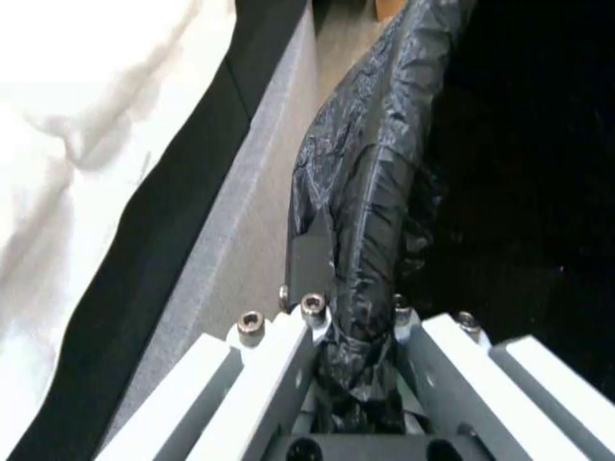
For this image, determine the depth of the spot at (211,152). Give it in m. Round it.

0.37 meters

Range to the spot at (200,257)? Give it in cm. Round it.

34 centimeters

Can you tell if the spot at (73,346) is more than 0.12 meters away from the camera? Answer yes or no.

yes

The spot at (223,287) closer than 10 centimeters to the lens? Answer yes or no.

no

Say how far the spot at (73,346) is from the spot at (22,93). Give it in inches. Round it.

5 inches

